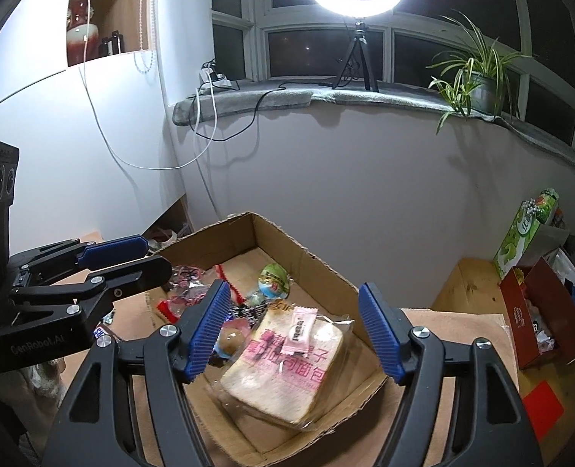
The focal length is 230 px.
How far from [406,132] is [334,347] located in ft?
1.608

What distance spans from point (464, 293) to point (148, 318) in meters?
0.759

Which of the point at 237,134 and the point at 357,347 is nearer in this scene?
the point at 357,347

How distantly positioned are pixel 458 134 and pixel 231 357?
615mm

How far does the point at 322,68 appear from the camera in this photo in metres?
1.038

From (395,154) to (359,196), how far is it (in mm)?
150

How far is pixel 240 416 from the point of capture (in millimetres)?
164

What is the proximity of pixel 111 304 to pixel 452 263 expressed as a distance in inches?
32.83

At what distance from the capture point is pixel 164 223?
816 millimetres

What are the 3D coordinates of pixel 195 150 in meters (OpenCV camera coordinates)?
(-0.287, -0.254, 0.657)

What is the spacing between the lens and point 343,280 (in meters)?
0.217

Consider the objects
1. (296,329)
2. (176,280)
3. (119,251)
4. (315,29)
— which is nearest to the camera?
(119,251)

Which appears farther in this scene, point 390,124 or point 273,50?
point 273,50

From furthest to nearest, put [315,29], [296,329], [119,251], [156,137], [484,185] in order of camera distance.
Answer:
[315,29], [156,137], [484,185], [296,329], [119,251]

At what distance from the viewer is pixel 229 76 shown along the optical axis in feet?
3.239

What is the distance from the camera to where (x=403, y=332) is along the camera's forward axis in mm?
75

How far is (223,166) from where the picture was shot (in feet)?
2.191

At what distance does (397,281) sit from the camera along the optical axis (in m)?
0.739

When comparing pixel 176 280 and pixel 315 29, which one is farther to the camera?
pixel 315 29

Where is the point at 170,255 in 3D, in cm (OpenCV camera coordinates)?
(-14.9, 2.9, 27.2)

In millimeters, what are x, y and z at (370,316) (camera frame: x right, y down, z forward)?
(37, 38, 97)

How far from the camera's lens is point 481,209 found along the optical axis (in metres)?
0.494

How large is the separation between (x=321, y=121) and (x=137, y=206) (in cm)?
55.4
